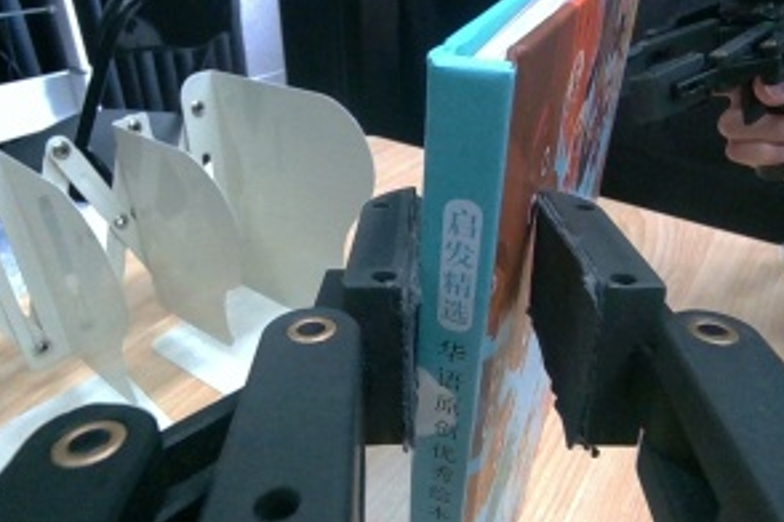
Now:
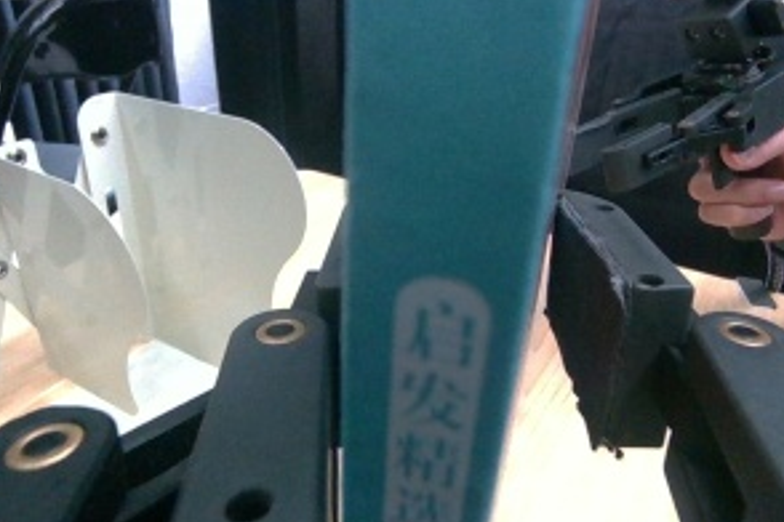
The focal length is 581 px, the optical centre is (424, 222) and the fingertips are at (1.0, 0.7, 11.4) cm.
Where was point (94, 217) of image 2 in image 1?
[194, 178]
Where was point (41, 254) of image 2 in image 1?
[153, 209]
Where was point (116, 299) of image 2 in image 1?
[211, 249]
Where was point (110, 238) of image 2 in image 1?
[207, 196]
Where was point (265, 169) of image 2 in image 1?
[337, 136]
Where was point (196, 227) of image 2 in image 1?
[276, 188]
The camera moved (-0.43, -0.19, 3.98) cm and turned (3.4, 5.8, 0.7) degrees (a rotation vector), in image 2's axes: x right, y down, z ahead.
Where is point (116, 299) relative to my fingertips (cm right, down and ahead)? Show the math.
Same point in image 1: (211, 249)
Lens distortion: small, but there's too little parallax to triangulate reliably
Depth ~ 27.4 cm
Right of the camera ~ -14.7 cm
Down from the camera ~ 3.7 cm
From the fingertips = (right, down, depth) - fingertips = (-14.7, 3.7, 27.4) - (1.0, 0.7, 11.4) = (-15.7, 3.0, 16.0) cm
Would the fingertips close on that exact spot? no
